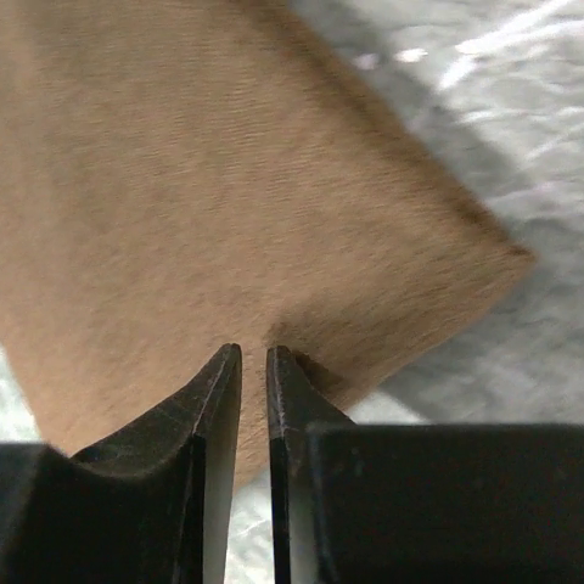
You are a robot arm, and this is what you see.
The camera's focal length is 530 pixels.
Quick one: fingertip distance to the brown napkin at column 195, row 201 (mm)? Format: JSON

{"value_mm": 52}

